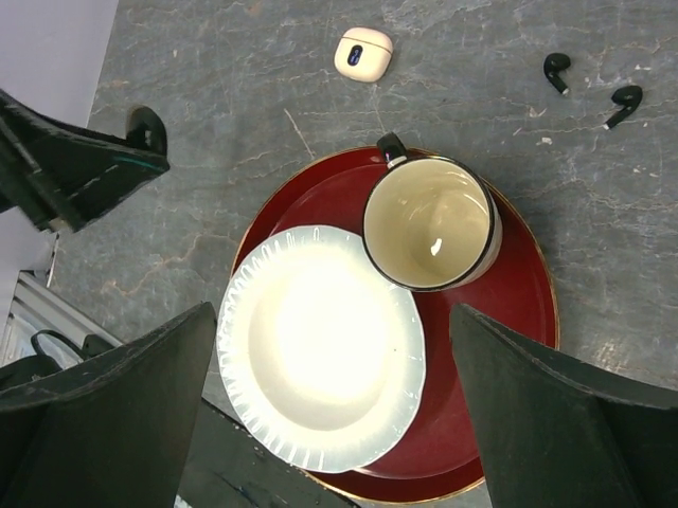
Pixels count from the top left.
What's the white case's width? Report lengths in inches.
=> approx. 2.1 in
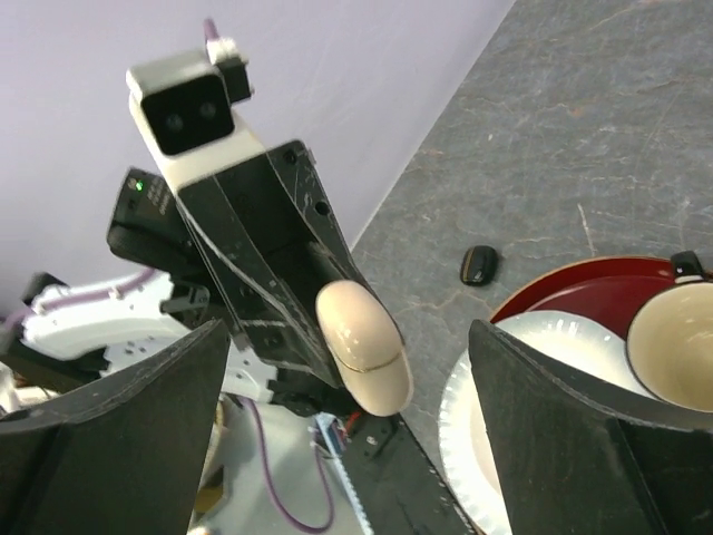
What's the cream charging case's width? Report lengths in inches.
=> approx. 1.0 in
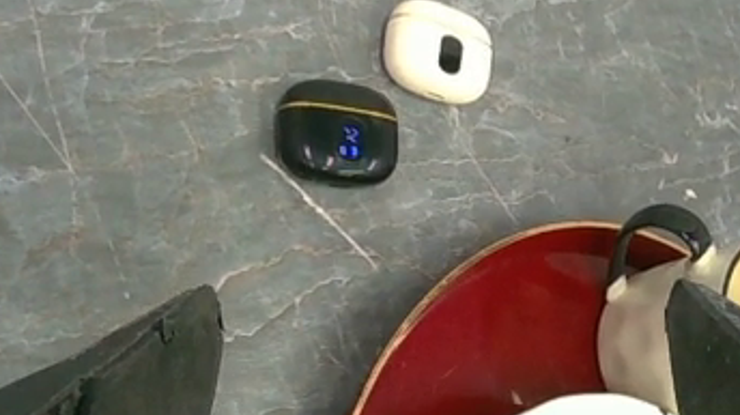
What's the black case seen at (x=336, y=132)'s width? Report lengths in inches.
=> approx. 2.0 in
